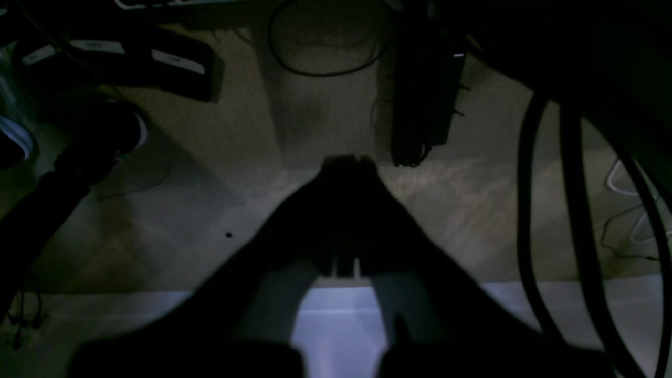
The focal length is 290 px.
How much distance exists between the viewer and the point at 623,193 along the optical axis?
919 millimetres

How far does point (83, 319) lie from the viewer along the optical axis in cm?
118.9

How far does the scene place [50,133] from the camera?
2.314 feet

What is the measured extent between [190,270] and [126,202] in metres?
0.40

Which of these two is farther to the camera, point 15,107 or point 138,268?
point 138,268

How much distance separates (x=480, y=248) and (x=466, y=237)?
9.6cm

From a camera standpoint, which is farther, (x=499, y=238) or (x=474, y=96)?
(x=499, y=238)

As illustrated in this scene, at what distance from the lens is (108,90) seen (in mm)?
624

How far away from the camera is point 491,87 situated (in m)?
0.63

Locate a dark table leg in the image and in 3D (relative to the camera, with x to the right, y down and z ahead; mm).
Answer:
[420, 105], at (164, -181, 593)

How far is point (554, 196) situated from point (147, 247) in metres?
1.42

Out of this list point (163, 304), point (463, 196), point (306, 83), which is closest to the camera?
point (306, 83)

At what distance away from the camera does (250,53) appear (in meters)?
0.58

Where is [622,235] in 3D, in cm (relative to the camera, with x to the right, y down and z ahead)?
(106.8, 16.5, 106.6)

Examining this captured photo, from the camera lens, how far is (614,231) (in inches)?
41.25

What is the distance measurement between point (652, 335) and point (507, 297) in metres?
0.61

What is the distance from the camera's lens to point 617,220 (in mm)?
1007

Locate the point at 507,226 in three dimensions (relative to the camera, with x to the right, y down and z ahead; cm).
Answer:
(56.1, 11.7, 96.3)
